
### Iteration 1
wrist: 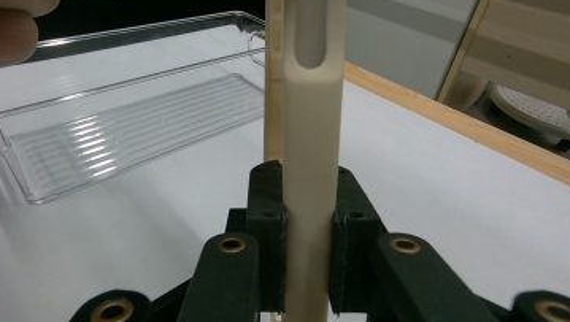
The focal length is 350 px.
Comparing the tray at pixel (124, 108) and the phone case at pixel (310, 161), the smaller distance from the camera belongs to the phone case.
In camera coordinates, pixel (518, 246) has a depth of 25 cm.
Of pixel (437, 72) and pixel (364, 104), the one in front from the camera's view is pixel (364, 104).

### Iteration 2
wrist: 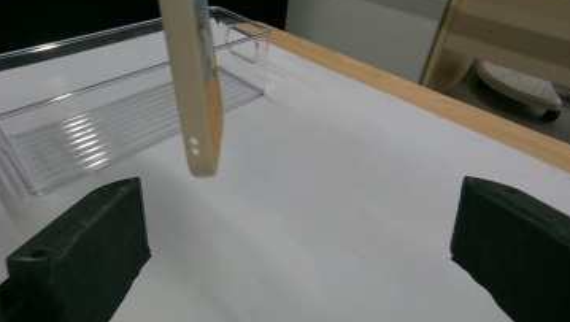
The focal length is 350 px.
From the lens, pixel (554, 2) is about 111 cm away.

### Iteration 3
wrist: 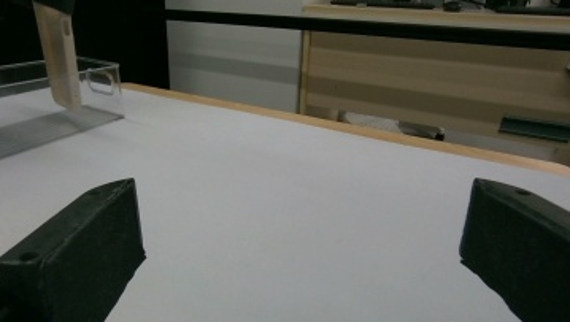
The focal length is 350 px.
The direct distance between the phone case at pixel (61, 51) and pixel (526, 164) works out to 60 cm.

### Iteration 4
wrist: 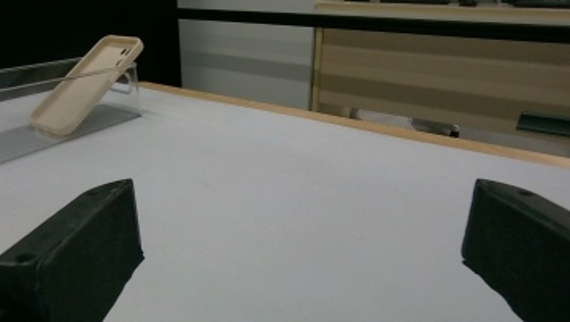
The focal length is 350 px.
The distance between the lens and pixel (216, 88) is 182 cm.
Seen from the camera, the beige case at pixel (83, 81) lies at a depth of 40 cm.
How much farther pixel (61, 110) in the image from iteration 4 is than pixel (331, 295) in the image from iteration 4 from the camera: 18 cm.
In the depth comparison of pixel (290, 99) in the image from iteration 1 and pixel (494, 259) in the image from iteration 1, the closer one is pixel (290, 99) in the image from iteration 1.

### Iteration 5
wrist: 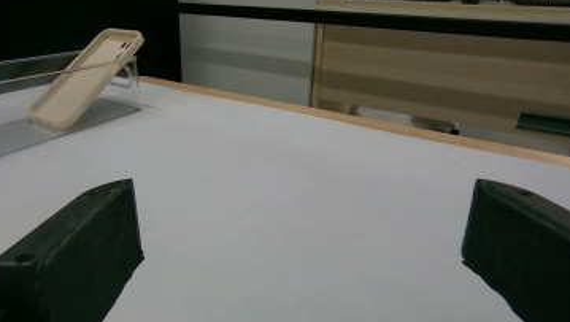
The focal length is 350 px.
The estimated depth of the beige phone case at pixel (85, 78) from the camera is 40 cm.
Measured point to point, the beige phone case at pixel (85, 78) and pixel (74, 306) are 41 cm apart.
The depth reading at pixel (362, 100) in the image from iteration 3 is 153 cm.
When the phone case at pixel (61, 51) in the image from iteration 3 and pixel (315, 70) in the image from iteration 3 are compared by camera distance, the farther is pixel (315, 70) in the image from iteration 3.
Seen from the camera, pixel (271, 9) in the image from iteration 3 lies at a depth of 147 cm.
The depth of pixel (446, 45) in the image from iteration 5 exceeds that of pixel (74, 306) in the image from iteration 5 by 125 cm.
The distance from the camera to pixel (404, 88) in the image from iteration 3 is 143 cm.
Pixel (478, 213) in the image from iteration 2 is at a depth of 9 cm.
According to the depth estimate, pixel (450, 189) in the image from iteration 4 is 33 cm from the camera.
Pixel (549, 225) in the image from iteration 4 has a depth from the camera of 8 cm.
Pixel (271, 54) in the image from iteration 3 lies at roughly 158 cm from the camera.
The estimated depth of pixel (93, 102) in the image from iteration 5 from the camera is 42 cm.
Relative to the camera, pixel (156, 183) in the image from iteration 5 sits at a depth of 31 cm.
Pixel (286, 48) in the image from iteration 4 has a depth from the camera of 157 cm.
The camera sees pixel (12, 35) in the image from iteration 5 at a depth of 95 cm.
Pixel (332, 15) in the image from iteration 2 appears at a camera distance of 160 cm.
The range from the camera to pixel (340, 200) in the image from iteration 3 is 31 cm.
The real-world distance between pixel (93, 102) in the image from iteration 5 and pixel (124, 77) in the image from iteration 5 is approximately 6 cm.
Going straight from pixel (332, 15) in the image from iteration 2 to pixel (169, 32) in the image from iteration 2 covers 162 cm.
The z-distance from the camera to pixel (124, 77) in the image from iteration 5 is 45 cm.
